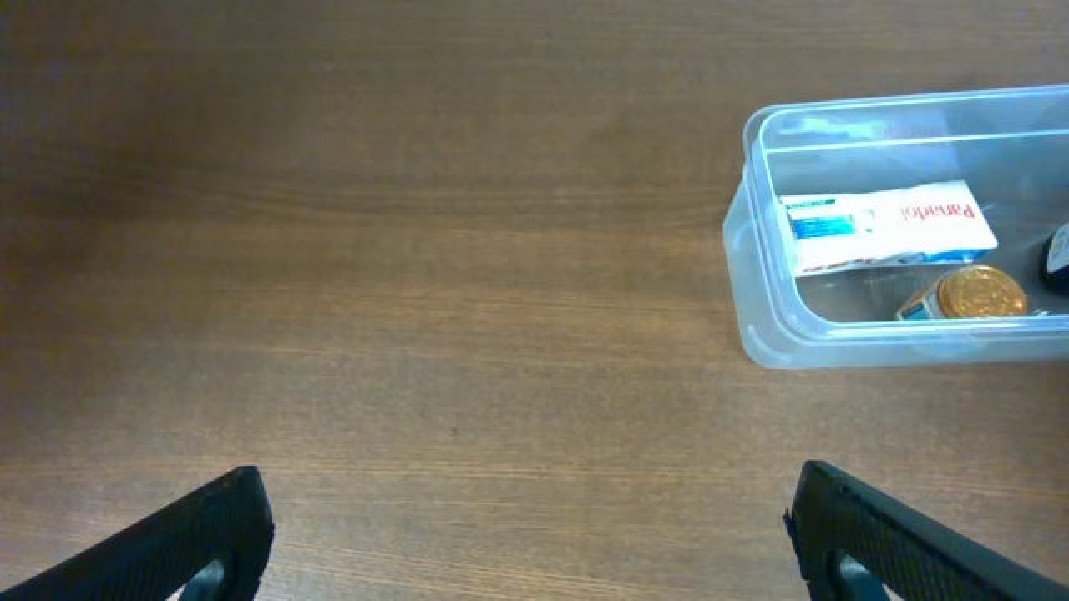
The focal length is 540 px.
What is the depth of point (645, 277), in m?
0.366
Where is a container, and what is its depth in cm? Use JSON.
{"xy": [986, 139], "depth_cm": 31.5}
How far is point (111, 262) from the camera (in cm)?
39.4
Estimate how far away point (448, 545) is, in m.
0.311
